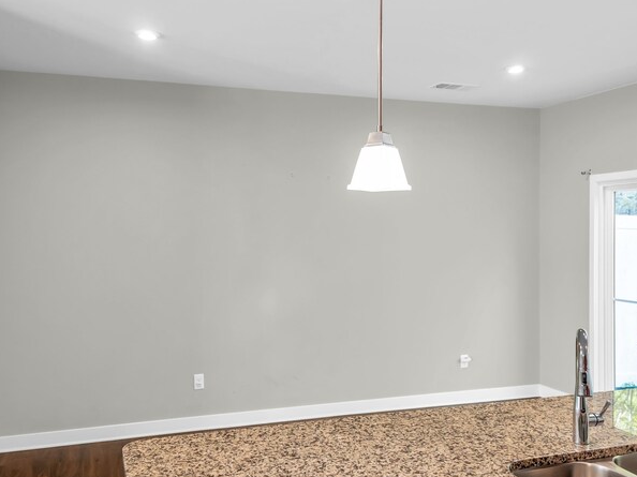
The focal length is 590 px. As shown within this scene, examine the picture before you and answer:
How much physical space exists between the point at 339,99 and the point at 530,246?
7.22 ft

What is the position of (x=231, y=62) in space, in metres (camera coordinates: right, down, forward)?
(-0.57, -1.14, 3.81)

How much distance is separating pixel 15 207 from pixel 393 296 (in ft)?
9.66

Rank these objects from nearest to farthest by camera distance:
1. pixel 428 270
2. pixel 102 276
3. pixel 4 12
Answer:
pixel 4 12
pixel 102 276
pixel 428 270

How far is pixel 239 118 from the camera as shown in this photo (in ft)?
14.9

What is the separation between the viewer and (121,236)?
14.0ft

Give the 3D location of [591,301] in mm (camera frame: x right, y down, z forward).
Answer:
(2209, 512, 4784)

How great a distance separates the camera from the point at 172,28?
3.15 m

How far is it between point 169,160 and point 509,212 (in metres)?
2.99

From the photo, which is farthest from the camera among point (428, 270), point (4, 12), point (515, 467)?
point (428, 270)

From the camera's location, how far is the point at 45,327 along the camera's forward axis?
412 centimetres

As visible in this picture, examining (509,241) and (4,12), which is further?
(509,241)

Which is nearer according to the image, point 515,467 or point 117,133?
point 515,467

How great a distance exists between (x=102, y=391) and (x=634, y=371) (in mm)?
4020

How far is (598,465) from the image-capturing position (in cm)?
167

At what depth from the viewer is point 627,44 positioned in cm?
341

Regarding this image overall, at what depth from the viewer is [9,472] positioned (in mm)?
3702

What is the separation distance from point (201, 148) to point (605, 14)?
9.20ft

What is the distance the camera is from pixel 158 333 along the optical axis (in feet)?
14.3

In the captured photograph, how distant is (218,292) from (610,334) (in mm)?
3132

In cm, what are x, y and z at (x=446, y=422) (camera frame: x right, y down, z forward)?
(42, 60, 194)

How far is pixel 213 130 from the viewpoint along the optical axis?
14.7 ft
